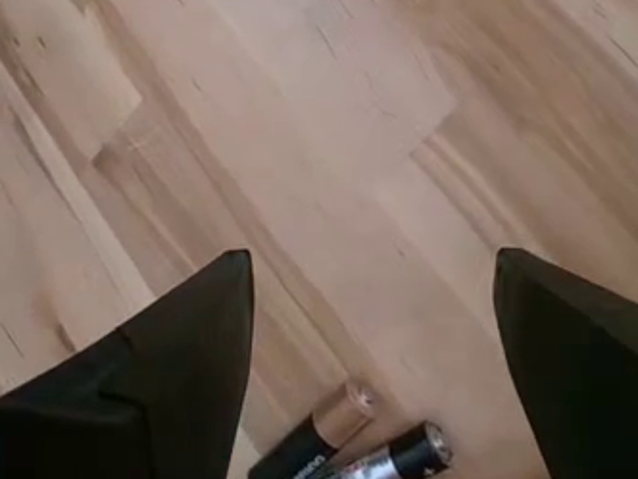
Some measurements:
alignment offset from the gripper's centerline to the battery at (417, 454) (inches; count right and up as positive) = +0.6, -3.3
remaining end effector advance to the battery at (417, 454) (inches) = 1.7
